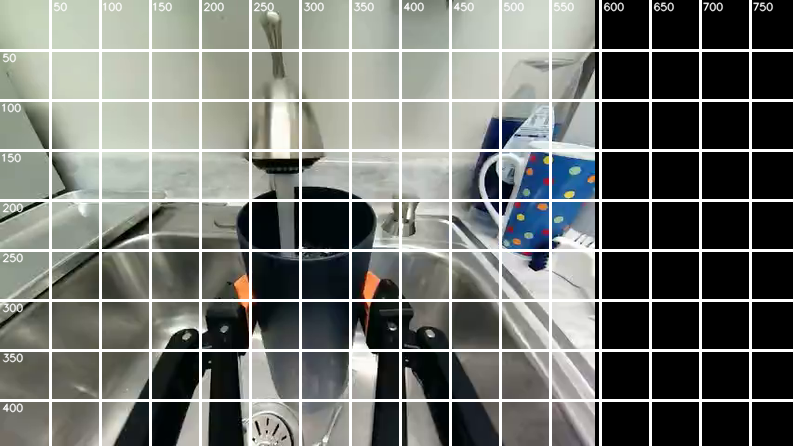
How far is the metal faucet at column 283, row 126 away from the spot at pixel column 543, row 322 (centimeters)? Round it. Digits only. 31
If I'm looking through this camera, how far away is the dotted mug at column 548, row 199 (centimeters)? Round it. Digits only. 27
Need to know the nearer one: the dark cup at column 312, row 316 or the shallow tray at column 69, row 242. dark cup
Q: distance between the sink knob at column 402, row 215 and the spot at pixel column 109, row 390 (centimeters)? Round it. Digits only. 49
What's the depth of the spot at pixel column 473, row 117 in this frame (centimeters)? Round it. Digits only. 36
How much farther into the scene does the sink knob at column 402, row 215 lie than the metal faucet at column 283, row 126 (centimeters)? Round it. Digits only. 22
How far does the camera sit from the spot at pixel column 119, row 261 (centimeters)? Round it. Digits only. 34
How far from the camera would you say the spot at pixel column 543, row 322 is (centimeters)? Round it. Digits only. 22
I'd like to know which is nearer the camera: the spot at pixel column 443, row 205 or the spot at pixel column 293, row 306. spot at pixel column 293, row 306
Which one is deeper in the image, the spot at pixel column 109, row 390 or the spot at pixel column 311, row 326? spot at pixel column 109, row 390
